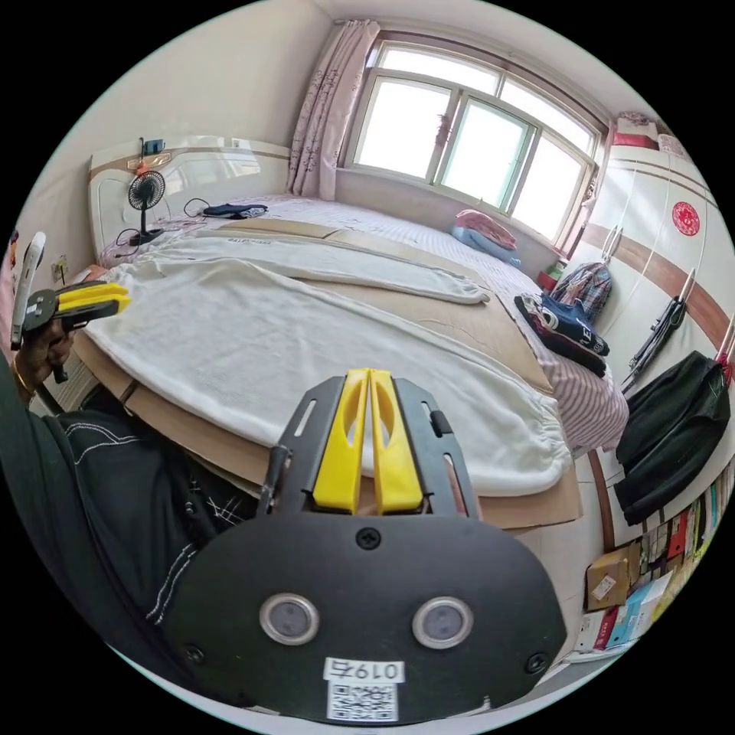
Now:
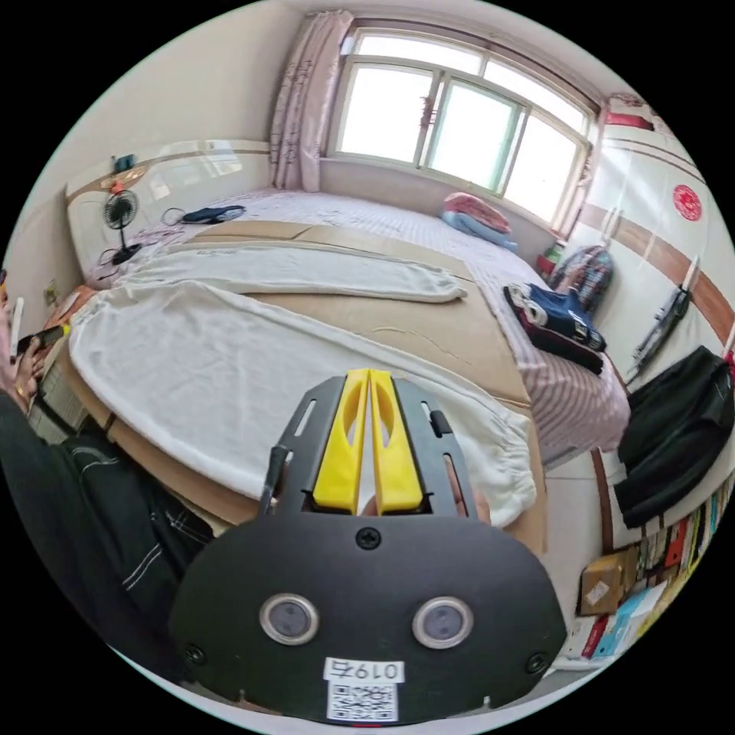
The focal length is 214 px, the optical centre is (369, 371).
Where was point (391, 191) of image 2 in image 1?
[403, 204]
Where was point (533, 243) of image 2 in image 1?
[536, 260]
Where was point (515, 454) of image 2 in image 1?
[551, 427]
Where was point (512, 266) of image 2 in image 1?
[518, 280]
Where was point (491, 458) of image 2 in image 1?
[532, 430]
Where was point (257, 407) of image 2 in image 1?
[326, 374]
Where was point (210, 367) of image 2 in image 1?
[266, 336]
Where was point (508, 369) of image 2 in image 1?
[532, 362]
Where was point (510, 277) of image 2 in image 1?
[518, 289]
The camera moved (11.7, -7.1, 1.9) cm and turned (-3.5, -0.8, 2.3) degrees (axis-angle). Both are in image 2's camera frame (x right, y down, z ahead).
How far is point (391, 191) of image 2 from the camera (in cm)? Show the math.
Same point in image 1: (403, 204)
Lens distortion: too large to triangulate
Depth by eye ≈ 226.1 cm
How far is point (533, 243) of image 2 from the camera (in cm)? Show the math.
Same point in image 1: (536, 260)
Lens distortion: too large to triangulate
Depth by eye ≈ 230.7 cm
